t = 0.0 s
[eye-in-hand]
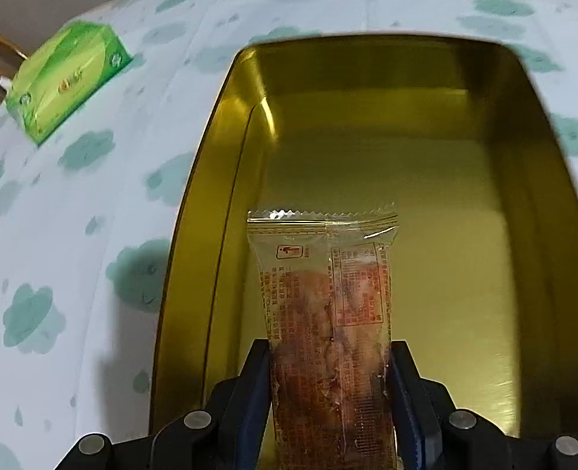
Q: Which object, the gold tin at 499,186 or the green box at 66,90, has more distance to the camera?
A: The green box, I'd say.
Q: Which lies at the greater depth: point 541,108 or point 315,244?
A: Point 541,108 is further away.
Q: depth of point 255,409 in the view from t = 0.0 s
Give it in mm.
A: 85 mm or so.
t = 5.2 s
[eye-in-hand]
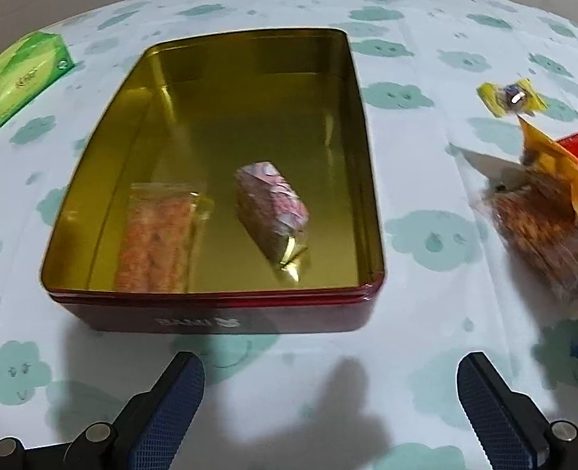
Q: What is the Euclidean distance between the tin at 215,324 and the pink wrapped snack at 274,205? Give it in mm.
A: Best guess: 68 mm.
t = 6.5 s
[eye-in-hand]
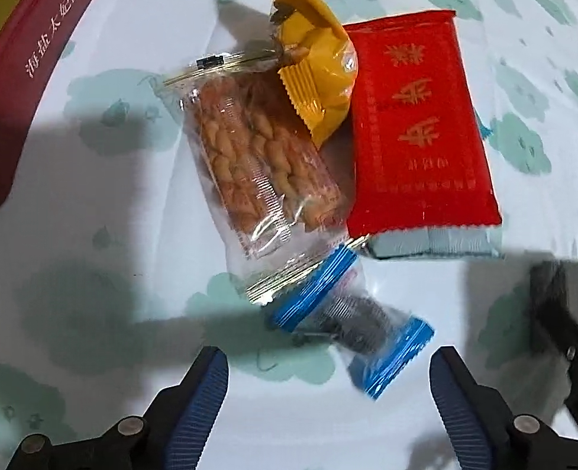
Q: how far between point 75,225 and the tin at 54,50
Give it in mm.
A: Best guess: 88 mm.
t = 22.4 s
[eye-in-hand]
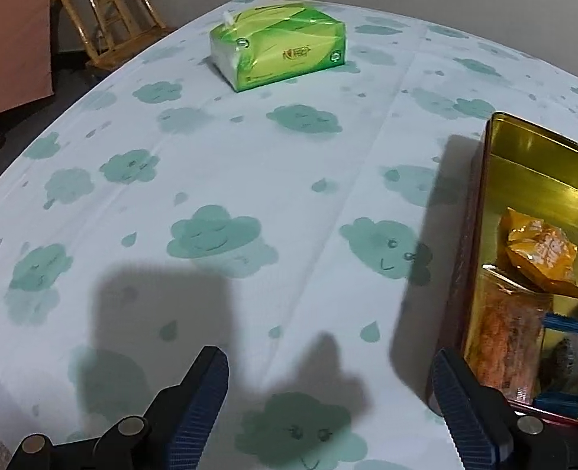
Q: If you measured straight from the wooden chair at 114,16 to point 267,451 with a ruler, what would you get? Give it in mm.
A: approx 1710 mm
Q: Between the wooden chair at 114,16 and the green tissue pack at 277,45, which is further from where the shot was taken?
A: The wooden chair is deeper.
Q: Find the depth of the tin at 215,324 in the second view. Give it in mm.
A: Estimated at 173 mm.
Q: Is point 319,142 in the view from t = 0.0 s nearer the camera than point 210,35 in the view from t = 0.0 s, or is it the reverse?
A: Point 319,142 in the view from t = 0.0 s, it seems.
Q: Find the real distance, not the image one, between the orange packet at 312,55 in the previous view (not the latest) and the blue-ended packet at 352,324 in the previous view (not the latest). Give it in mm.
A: Just about 101 mm.
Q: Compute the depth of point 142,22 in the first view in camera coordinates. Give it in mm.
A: Roughly 388 mm from the viewpoint.
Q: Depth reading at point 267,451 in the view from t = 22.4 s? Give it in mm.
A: About 165 mm from the camera.
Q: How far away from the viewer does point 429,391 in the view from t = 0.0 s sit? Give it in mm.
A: That's 83 mm.
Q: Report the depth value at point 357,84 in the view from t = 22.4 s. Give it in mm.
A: It's about 366 mm away.
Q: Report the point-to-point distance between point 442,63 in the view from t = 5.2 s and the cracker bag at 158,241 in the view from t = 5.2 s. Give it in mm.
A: Roughly 321 mm.
